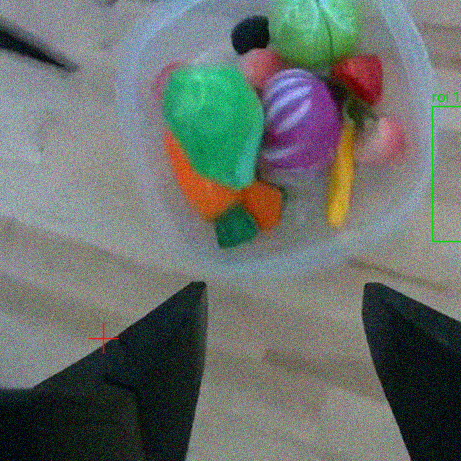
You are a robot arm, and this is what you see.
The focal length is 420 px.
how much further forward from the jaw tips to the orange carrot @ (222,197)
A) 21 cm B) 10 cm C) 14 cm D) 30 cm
C)
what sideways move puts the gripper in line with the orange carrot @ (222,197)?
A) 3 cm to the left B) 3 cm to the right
A)
